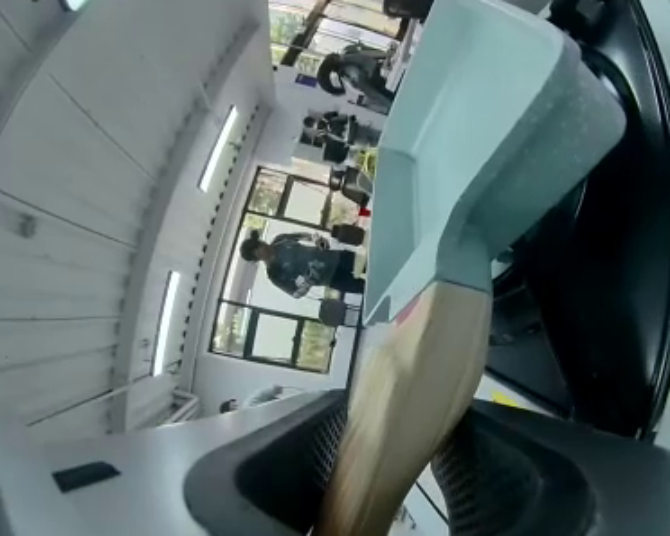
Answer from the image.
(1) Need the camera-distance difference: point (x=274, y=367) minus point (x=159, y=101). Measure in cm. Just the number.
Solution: 237
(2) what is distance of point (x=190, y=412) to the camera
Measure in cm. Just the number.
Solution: 387
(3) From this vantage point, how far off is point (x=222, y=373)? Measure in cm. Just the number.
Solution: 449
